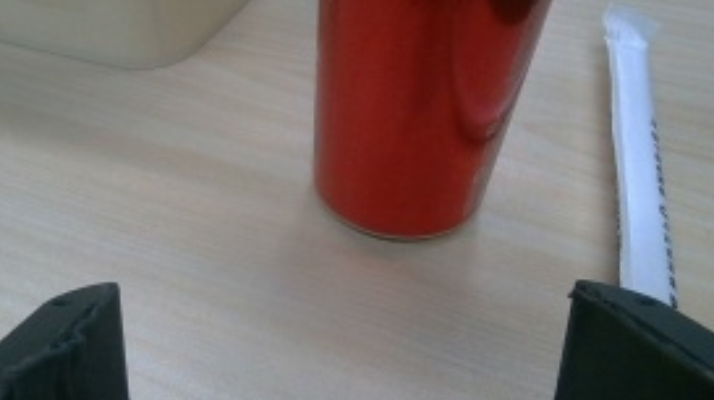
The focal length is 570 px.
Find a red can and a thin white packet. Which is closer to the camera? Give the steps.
Red can: at (430, 22), depth ≈ 12.9 cm
Thin white packet: at (631, 40), depth ≈ 23.9 cm
Comparison: 12.9 < 23.9
Closer to the camera: red can
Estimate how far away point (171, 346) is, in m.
0.16
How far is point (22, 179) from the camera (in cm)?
19.8
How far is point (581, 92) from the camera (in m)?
0.23
